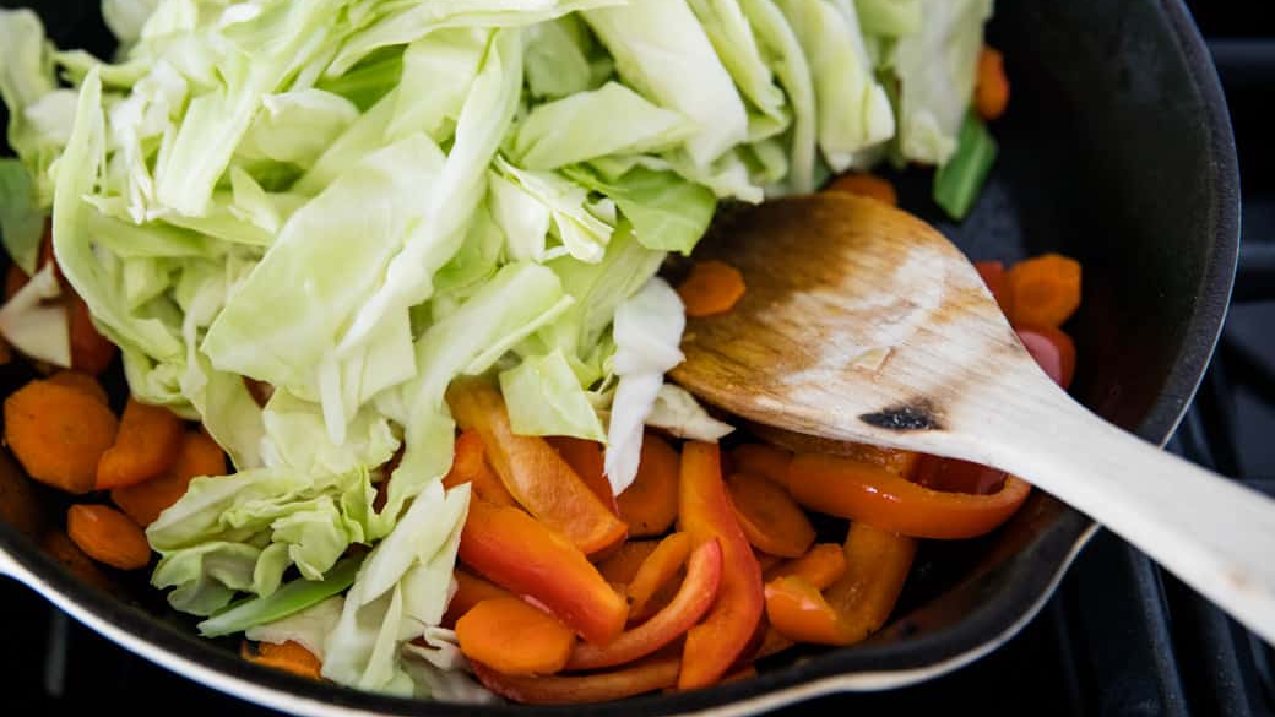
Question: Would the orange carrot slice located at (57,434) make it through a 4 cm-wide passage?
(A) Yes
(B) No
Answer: A

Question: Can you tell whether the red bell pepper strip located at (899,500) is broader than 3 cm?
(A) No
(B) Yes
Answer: A

